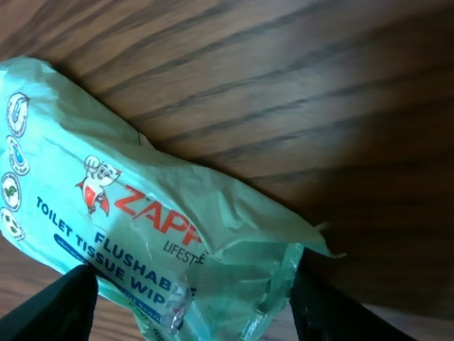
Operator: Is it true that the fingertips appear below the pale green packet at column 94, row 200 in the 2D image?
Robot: yes
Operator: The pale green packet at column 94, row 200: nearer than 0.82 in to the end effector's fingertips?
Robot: no
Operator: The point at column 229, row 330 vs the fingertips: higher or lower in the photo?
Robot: lower
